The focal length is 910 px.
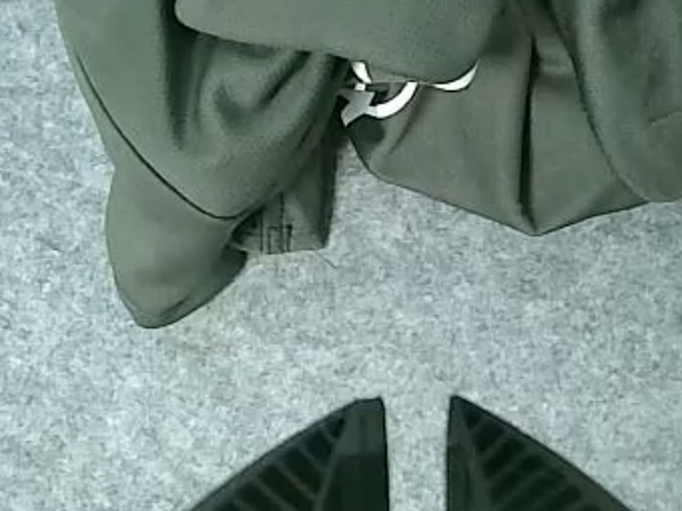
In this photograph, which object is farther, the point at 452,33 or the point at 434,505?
the point at 434,505

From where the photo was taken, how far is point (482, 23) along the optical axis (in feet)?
0.553

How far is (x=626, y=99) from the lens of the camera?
0.189m

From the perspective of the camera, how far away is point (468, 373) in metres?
0.221

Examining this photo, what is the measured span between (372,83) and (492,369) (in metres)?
0.075

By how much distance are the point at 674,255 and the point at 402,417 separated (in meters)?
0.077

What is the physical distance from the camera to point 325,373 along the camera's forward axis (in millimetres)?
228

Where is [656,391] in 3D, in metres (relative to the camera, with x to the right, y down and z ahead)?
(0.075, 0.033, 0.212)

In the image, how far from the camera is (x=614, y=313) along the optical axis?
8.34 inches

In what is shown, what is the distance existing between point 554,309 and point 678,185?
4.1 centimetres

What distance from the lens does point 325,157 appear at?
0.713ft

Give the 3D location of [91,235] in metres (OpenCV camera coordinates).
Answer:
(-0.063, -0.005, 0.239)

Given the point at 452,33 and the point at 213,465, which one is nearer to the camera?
the point at 452,33

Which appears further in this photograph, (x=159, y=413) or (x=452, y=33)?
(x=159, y=413)

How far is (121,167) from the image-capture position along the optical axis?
198 mm

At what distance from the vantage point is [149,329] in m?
0.238

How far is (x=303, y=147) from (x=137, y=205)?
0.125 feet

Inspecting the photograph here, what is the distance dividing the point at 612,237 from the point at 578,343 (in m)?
0.027

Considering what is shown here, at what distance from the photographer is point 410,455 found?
0.227m

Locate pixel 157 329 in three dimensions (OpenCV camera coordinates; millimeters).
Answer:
(-46, 19, 237)
